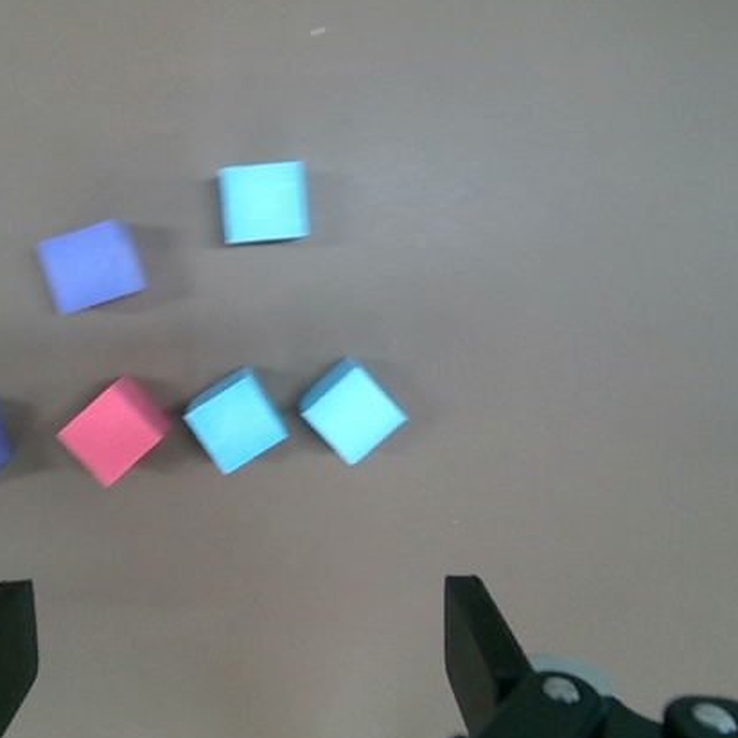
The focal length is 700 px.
Q1. The gripper tips — how far from the blue foam cube at [236, 422]?
a) 19.2 cm b) 4.4 cm c) 40.3 cm d) 9.2 cm
A1. c

